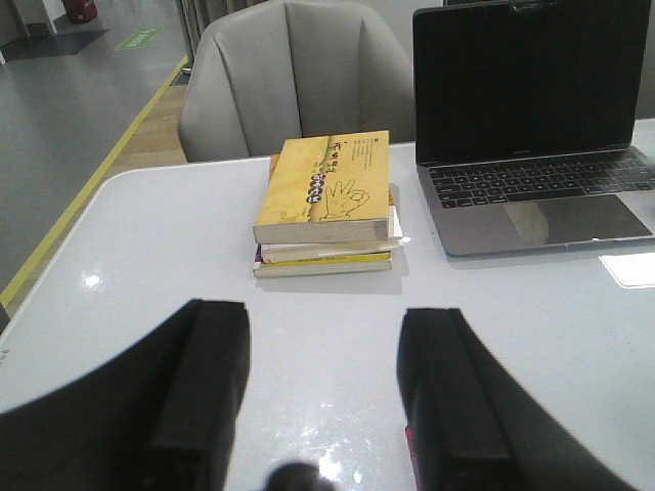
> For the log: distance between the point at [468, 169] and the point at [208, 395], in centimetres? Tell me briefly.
Taking depth into account, the point at [468, 169] and the point at [208, 395] are 65.5 cm apart.
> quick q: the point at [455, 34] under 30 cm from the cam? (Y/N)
N
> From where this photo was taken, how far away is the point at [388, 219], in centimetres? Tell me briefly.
From where the picture was taken, the point at [388, 219] is about 52.2 cm away.
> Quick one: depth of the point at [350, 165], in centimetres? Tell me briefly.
Measured from the camera, the point at [350, 165] is 61.6 cm away.
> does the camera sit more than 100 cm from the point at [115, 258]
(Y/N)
N
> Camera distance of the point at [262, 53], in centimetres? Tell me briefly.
The camera is separated from the point at [262, 53] by 100.0 cm.
